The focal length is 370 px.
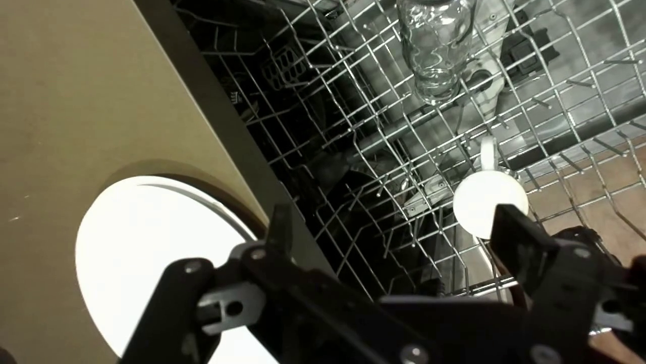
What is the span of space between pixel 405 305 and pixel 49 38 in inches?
13.17

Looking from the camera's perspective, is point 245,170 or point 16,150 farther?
point 16,150

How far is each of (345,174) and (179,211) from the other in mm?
336

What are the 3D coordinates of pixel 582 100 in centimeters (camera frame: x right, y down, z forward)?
(32.1, -10.3, 46.2)

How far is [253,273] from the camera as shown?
10.7 centimetres

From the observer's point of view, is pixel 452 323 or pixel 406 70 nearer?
pixel 452 323

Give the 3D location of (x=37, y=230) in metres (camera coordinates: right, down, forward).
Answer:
(-0.291, 0.048, 0.374)

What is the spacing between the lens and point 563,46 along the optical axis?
0.447m

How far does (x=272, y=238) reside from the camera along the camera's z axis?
5.01 inches

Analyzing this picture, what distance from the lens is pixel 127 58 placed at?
0.268m

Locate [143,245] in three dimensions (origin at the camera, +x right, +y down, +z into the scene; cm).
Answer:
(-14.3, 5.0, 29.1)

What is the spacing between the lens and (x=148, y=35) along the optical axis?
0.257 m

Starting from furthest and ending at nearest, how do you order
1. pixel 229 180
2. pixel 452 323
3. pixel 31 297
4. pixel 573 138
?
pixel 573 138, pixel 31 297, pixel 229 180, pixel 452 323

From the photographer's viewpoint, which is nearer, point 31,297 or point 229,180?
point 229,180

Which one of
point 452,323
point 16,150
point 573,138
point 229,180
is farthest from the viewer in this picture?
point 573,138

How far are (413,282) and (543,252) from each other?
1.687 feet

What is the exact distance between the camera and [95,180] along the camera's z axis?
12.61 inches

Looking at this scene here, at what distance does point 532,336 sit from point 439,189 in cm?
52.1

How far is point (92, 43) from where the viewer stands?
0.903ft

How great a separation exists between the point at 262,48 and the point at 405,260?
404 millimetres

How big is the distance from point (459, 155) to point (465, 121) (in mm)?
50

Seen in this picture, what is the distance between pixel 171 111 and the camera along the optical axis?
0.270 m

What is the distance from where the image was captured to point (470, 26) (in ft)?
1.245
